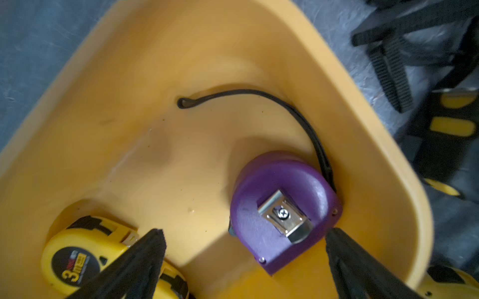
From the wrist camera, does the purple tape measure seen at (280, 207) show up left or right of the gripper?
=> right
Vertically, in the gripper's view, how far is the purple tape measure seen at (280, 207) from the jaws' center line? Round it.
=> 1 centimeter up
